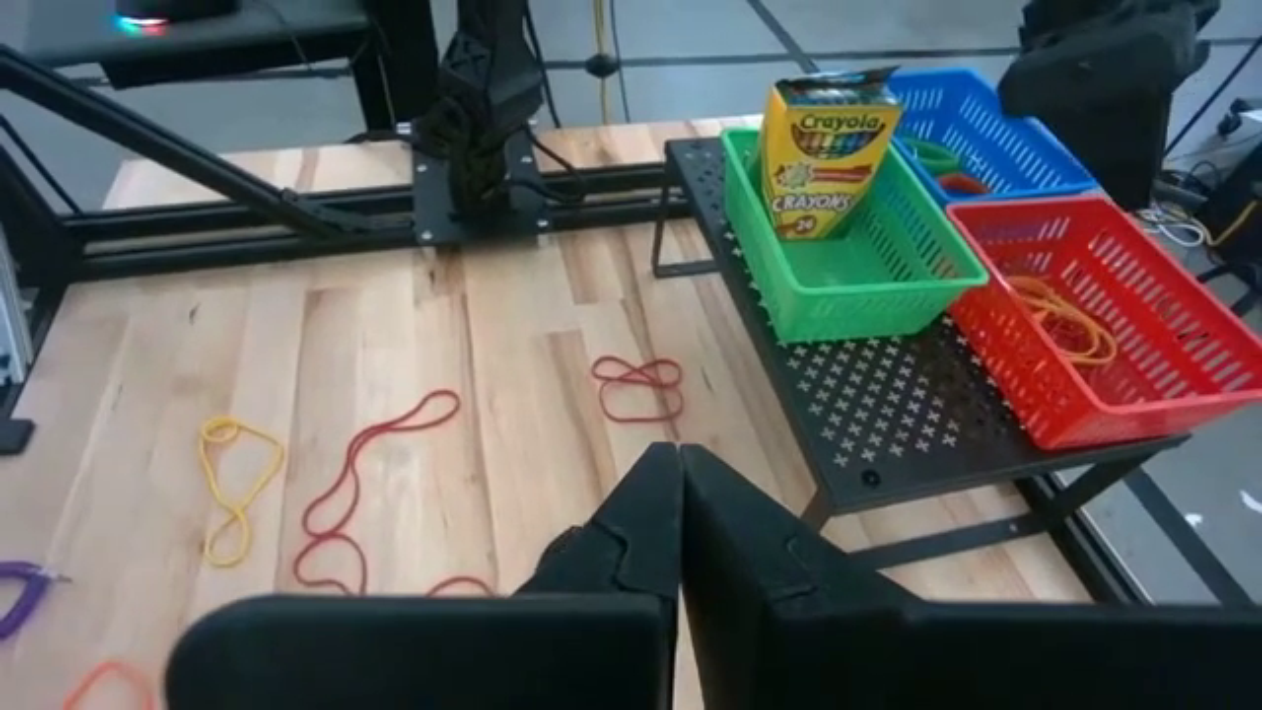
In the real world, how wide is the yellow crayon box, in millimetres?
Something like 75 mm.

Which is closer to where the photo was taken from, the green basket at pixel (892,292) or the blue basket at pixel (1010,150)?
The green basket is nearer.

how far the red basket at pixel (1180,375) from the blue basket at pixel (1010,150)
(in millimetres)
Around 192 mm.

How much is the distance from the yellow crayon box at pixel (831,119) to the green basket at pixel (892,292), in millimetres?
roughly 110 mm

